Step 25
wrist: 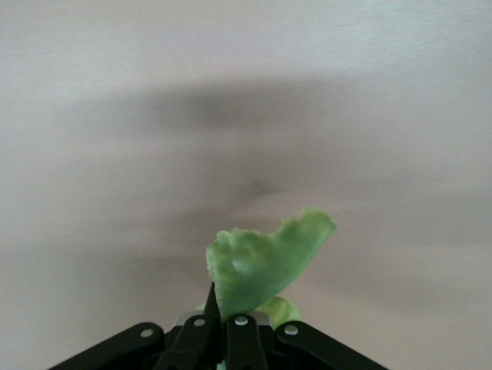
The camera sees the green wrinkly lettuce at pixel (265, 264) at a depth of 13 cm.
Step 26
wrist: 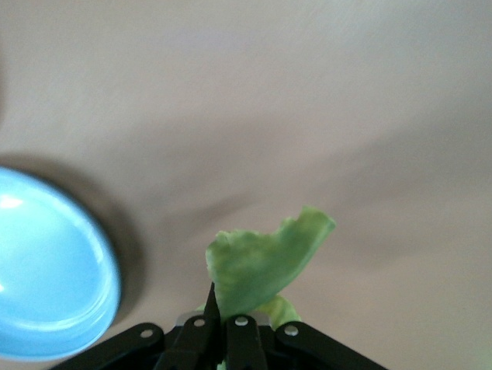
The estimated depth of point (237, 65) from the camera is 22 cm.
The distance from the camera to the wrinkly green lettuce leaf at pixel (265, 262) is 13 cm.
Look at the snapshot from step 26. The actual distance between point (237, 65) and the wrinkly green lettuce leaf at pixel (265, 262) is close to 15 cm.
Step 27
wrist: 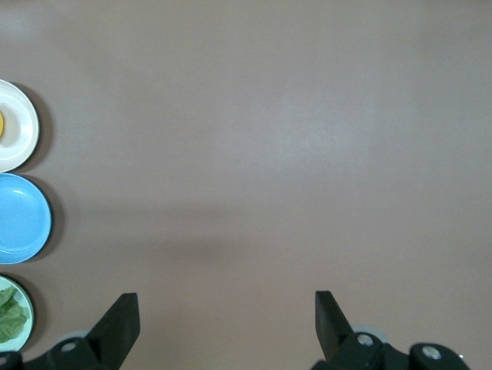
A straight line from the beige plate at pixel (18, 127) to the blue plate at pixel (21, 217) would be 20 cm long.
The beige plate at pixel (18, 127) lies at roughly 64 cm from the camera.
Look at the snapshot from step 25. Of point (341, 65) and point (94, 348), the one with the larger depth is point (341, 65).
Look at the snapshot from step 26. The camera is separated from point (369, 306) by 29 cm.
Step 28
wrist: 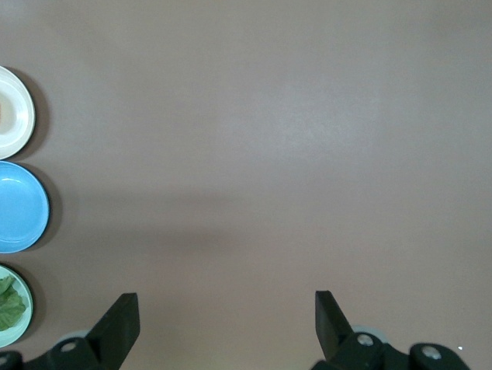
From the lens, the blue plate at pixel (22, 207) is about 65 cm away.
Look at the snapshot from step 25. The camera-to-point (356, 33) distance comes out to 17 cm.
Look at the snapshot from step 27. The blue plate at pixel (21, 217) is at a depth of 66 cm.
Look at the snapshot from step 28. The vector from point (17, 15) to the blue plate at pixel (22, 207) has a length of 40 cm.
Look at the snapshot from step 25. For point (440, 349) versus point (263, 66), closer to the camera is point (263, 66).
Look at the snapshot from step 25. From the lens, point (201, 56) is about 20 cm away.
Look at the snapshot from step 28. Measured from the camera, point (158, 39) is 62 cm away.
